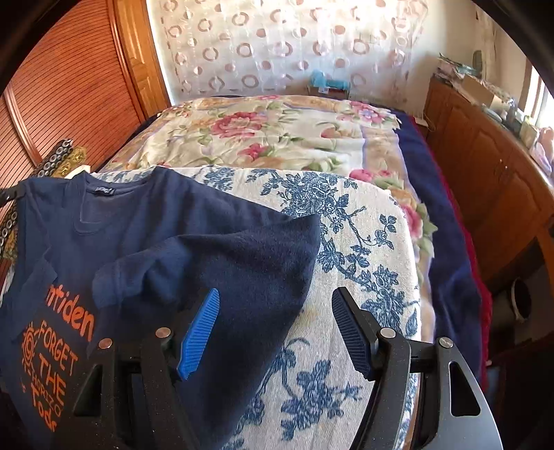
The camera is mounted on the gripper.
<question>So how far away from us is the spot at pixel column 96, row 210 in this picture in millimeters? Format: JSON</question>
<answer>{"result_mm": 210}</answer>
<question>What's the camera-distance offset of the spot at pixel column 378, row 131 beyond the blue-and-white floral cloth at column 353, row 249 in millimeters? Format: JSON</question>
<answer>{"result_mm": 617}</answer>
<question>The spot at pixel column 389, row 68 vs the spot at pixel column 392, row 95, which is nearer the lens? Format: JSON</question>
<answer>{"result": "spot at pixel column 389, row 68"}</answer>
